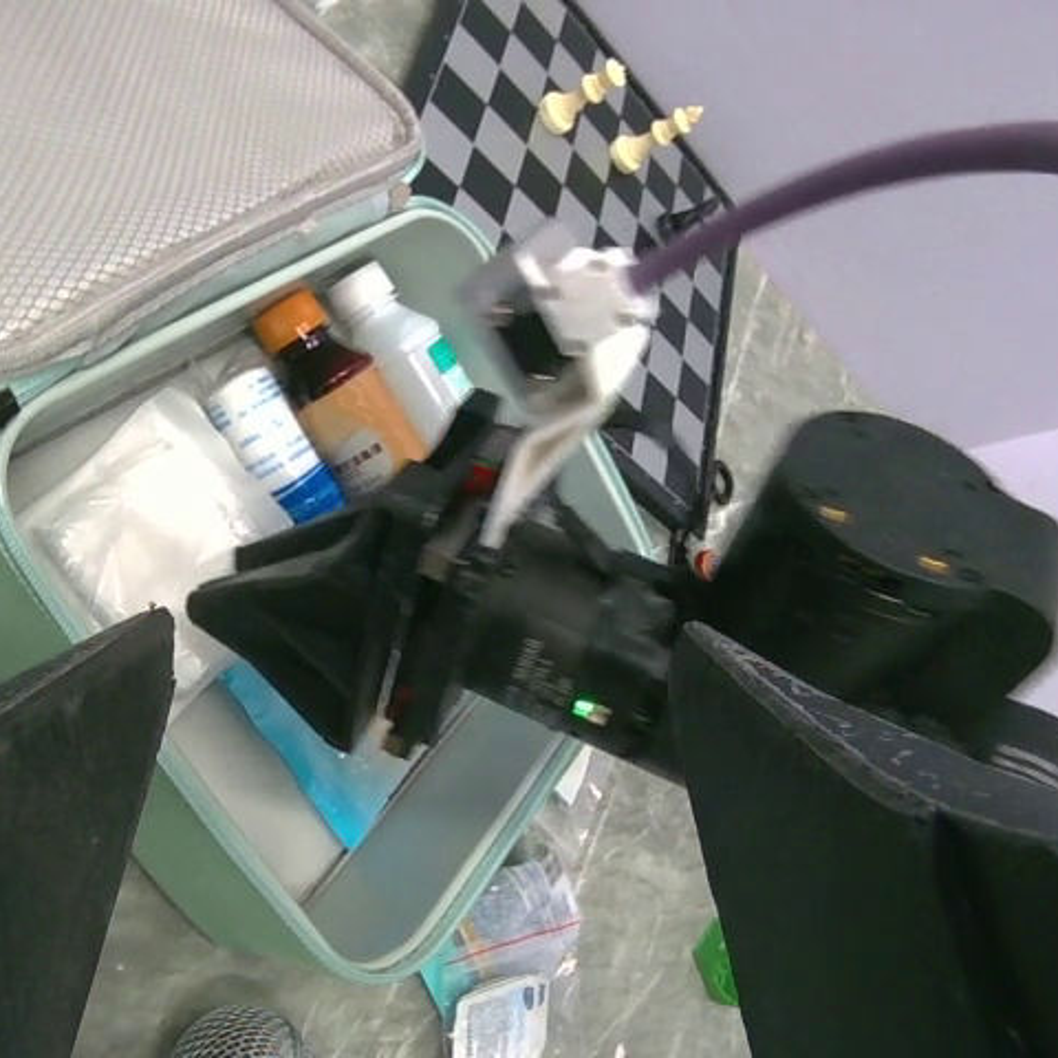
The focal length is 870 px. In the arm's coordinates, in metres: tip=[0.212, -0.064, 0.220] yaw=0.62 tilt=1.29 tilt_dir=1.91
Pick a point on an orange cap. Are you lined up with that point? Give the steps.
Orange cap: pixel (296, 314)
Going straight down, the gripper lands at: (10, 706)
Gap right in the image ≈ 0.074 m
Gap up in the image ≈ 0.165 m
Image right, in the arm's axes = (cos(yaw), sin(yaw)) = (cos(0.62), sin(0.62)) = (0.814, 0.581)
Image up, in the arm's axes = (-sin(yaw), cos(yaw)) = (-0.581, 0.814)
Move = gap right × image right + gap up × image up = 0.074 × (0.814, 0.581) + 0.165 × (-0.581, 0.814) = (-0.036, 0.177) m
Target = tip + move = (0.212, -0.064) + (-0.036, 0.177) = (0.176, 0.113) m
Distance to move = √((-0.036)² + 0.177²) = 0.181 m
Lined up (within 0.02 m)? 0.181 ≥ 0.02, so no
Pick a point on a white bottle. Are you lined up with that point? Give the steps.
White bottle: pixel (404, 342)
Going straight down, the gripper lands at: (10, 706)
Gap right in the image ≈ 0.125 m
Gap up in the image ≈ 0.169 m
Image right, in the arm's axes = (cos(yaw), sin(yaw)) = (cos(0.62), sin(0.62)) = (0.814, 0.581)
Image up, in the arm's axes = (-sin(yaw), cos(yaw)) = (-0.581, 0.814)
Move = gap right × image right + gap up × image up = 0.125 × (0.814, 0.581) + 0.169 × (-0.581, 0.814) = (0.004, 0.210) m
Target = tip + move = (0.212, -0.064) + (0.004, 0.210) = (0.216, 0.146) m
Distance to move = √(0.004² + 0.210²) = 0.210 m
Lined up (within 0.02 m)? 0.210 ≥ 0.02, so no
